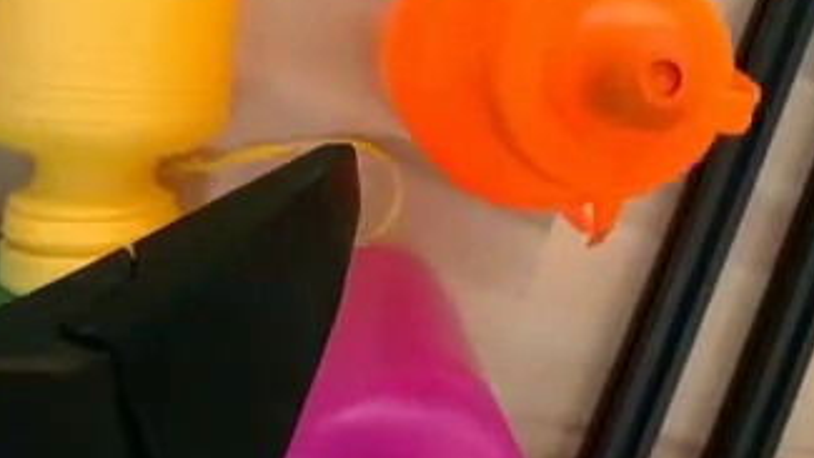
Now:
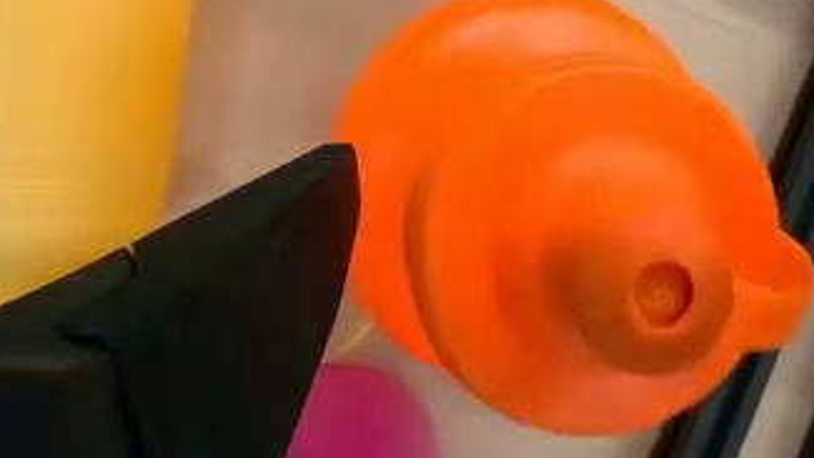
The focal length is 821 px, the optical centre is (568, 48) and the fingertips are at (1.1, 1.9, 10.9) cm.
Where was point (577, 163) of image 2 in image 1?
[593, 14]
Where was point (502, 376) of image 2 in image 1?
[555, 151]
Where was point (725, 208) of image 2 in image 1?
[697, 44]
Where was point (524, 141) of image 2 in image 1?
[550, 9]
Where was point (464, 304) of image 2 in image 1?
[524, 108]
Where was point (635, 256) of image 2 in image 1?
[643, 58]
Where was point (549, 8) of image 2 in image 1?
out of view
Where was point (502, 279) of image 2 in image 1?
[548, 92]
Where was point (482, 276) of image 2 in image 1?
[534, 92]
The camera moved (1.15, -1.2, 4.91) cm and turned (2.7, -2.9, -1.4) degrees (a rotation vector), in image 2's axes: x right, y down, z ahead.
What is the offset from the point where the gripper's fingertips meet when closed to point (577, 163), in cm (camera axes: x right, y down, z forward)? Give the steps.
Same point in image 1: (593, 14)
Lens distortion: small
With the camera's turn undone = (593, 14) rotated by (-2.7, 2.9, 1.4) degrees = (635, 54)
Parallax in y = 54 - 163 = -109 px
Pixels from centre = 54 - 48 = 6 px
Depth = (focal length · move down - pixels from centre · move ahead) / parallax = (821 · (-1.2) - 6 · 4.91) / (-109) = (-985.2 - 29.46) / (-109) = -1014.66 / (-109) = 9.3 cm
Right of the camera = (x - centre x) · depth / focal length = (577 - 568) · 9.3 / 821 = 0.1 cm
Down from the camera = (y - centre y) · depth / focal length = (163 - 48) · 9.3 / 821 = 1.3 cm
Offset = (right, down, depth) - fingertips = (0.1, 1.3, 9.3) - (1.1, 1.9, 10.9) = (-1.0, -0.6, -1.6) cm
Between the fingers? maybe
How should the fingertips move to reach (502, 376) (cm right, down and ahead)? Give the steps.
Same point in image 1: (555, 151)
Lens distortion: small
With the camera's turn undone = (555, 151) rotated by (-2.7, 2.9, 1.4) degrees = (594, 191)
Parallax in y = 191 - 376 = -185 px
Pixels from centre = 191 - 48 = 143 px
Depth = (focal length · move down - pixels from centre · move ahead) / parallax = (821 · (-1.2) - 143 · 4.91) / (-185) = (-985.2 - 702.13) / (-185) = -1687.33 / (-185) = 9.1 cm
Right of the camera = (x - centre x) · depth / focal length = (502 - 568) · 9.1 / 821 = -0.7 cm
Down from the camera = (y - centre y) · depth / focal length = (376 - 48) · 9.1 / 821 = 3.6 cm
Offset = (right, down, depth) - fingertips = (-0.7, 3.6, 9.1) - (1.1, 1.9, 10.9) = (-1.8, 1.7, -1.8) cm
Between the fingers? maybe
